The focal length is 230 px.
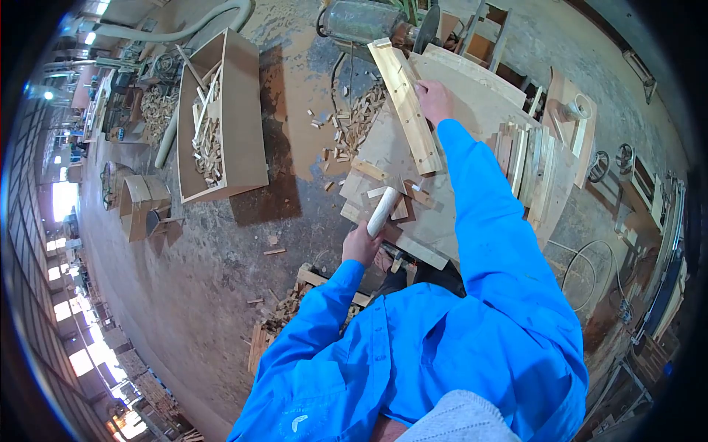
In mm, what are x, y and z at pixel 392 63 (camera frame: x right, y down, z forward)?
(102, -444, 515)

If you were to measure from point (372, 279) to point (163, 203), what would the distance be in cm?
244.0

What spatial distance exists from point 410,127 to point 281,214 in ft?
4.183

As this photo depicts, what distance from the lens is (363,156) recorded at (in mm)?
596

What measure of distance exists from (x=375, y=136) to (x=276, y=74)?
151.8 cm

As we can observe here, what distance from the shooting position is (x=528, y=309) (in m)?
0.168

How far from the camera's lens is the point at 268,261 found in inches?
67.72

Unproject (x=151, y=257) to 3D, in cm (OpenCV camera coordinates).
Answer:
(-306.3, 52.8, 235.4)

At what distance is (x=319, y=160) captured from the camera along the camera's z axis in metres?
1.490

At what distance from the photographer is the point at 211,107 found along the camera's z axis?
1.302 m

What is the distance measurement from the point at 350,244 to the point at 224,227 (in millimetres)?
1695

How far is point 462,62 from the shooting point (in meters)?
0.495

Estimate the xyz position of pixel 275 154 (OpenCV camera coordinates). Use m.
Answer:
(-0.594, -0.505, 1.571)

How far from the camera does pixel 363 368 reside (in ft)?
0.841

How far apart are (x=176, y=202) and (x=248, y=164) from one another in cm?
130.9

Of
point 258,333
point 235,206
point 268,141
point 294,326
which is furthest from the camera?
point 235,206

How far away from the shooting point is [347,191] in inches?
24.59

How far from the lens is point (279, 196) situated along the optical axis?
159.8 centimetres

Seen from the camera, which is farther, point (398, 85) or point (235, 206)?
point (235, 206)

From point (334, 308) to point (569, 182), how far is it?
75.4 cm

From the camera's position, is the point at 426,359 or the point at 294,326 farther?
the point at 294,326

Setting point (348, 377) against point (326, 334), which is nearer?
point (348, 377)

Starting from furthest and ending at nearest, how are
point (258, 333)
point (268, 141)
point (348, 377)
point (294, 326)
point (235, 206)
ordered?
point (235, 206), point (268, 141), point (258, 333), point (294, 326), point (348, 377)
